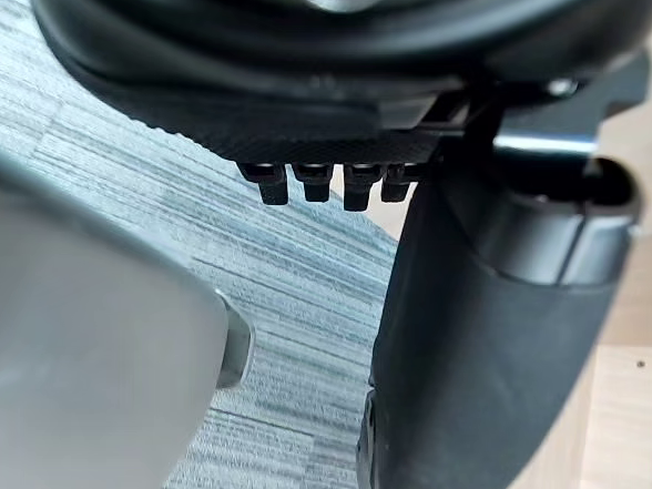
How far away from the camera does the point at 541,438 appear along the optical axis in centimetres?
5.3

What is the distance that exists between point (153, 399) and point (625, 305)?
51.6 centimetres

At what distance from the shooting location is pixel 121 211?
17.63 inches

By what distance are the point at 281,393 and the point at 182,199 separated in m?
0.312

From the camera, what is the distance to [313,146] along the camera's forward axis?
6.9 centimetres

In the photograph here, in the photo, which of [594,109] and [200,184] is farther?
[200,184]

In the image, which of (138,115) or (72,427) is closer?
(138,115)

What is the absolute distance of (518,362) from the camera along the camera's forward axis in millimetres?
47

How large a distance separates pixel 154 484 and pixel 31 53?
56.4cm

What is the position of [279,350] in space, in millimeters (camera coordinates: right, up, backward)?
(-68, -157, -481)

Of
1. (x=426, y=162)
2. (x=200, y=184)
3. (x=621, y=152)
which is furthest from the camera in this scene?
(x=200, y=184)

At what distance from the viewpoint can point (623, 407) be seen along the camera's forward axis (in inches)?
18.19

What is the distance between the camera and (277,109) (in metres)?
0.050

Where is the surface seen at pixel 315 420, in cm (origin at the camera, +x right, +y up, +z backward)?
(-1.6, -26.2, -47.7)

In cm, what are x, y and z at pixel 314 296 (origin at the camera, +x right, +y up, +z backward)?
(-1.8, -8.2, -51.7)

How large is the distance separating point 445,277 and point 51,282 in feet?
0.323

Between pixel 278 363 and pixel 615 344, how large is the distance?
532mm

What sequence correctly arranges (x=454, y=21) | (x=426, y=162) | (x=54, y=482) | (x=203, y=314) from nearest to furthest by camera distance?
(x=454, y=21) → (x=426, y=162) → (x=54, y=482) → (x=203, y=314)

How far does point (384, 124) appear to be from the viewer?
5.3 cm

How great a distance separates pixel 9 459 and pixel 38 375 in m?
0.023

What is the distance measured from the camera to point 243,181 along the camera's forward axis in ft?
1.697

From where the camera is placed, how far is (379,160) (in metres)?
0.069

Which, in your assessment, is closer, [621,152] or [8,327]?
[8,327]
